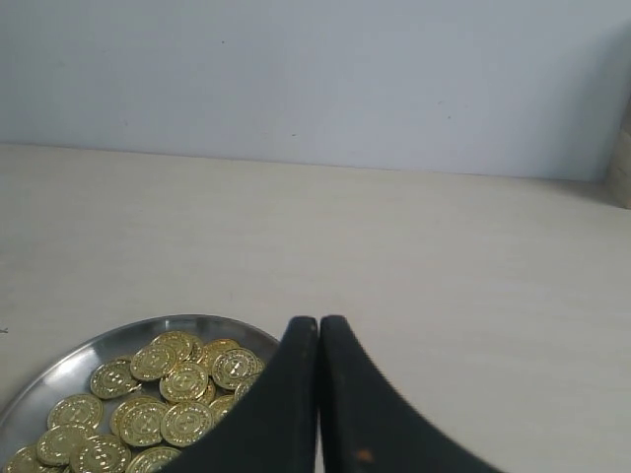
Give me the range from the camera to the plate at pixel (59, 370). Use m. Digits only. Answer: 0.368
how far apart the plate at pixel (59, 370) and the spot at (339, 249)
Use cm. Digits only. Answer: 28.0
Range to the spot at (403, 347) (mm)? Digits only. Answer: 398
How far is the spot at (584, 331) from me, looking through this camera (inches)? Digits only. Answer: 16.5
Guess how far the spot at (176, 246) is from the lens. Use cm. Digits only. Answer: 53.5
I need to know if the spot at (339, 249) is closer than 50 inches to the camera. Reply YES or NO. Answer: YES
